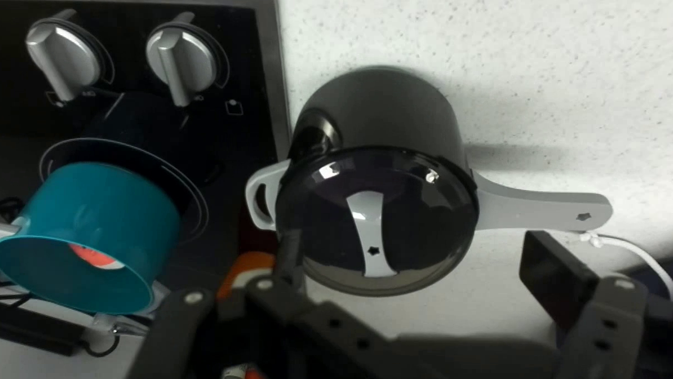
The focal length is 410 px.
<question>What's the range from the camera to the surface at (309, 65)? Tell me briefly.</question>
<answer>Looks like 25.5 cm.</answer>
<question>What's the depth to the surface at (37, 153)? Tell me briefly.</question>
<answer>Close to 32.8 cm.</answer>
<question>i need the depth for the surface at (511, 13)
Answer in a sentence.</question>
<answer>The surface at (511, 13) sits about 22.2 cm away.</answer>
